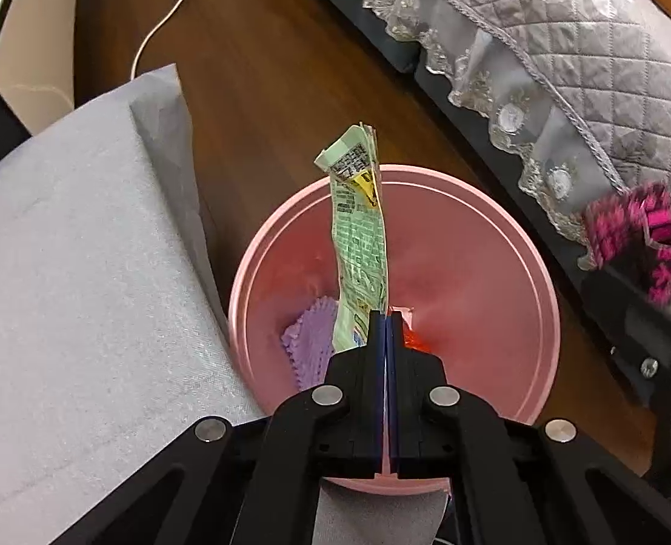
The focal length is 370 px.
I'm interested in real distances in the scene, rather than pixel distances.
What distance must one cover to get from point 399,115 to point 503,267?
0.435 metres

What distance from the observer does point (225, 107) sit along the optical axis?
24.32 inches

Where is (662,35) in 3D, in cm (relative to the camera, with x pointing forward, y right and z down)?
(19.1, 29.9, -21.5)

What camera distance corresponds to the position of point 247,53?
65.9cm

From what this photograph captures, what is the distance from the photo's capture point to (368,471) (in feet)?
0.229

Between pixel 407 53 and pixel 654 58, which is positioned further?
pixel 407 53

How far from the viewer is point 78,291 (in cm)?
20.9

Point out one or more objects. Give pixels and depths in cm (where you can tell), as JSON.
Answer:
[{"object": "grey-covered counter", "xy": [53, 246]}, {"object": "pink basin", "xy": [532, 282], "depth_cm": 27.6}, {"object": "green wrapper", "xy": [359, 246], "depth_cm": 13.3}]

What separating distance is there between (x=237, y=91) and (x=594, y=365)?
81.3cm

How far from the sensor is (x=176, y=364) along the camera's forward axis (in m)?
0.202

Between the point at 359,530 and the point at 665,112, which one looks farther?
the point at 665,112

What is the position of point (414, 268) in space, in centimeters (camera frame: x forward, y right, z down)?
(41.8, 9.0, -0.4)

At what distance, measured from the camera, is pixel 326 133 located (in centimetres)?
61.1

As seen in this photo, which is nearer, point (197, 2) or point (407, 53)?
point (407, 53)

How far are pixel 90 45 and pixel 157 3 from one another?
8.30 inches

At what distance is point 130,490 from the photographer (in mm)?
53

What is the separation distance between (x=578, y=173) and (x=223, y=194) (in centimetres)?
50.8

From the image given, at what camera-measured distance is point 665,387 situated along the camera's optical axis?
0.064 meters
